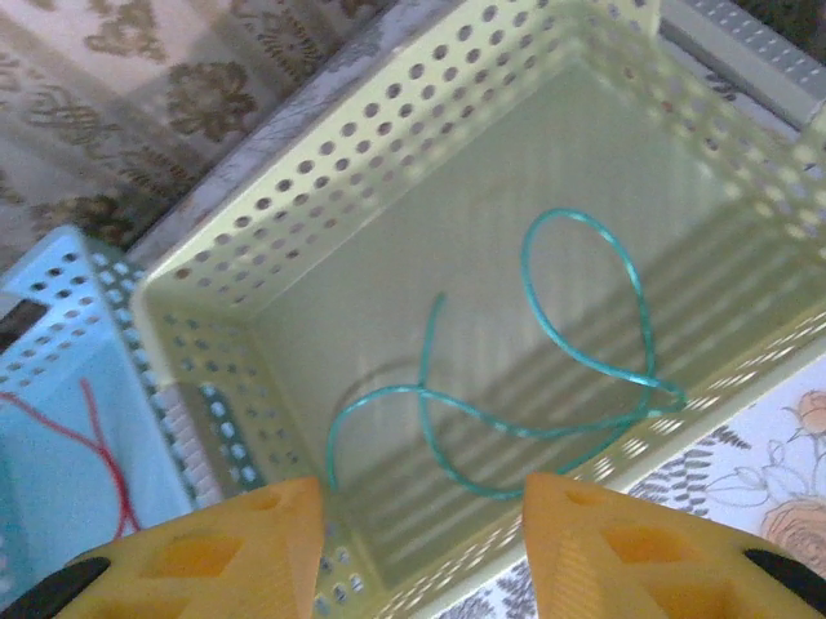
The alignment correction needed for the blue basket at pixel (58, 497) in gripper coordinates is 9.9 inches to the left and 7.8 inches down.
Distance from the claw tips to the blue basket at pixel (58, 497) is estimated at 14.7 inches.
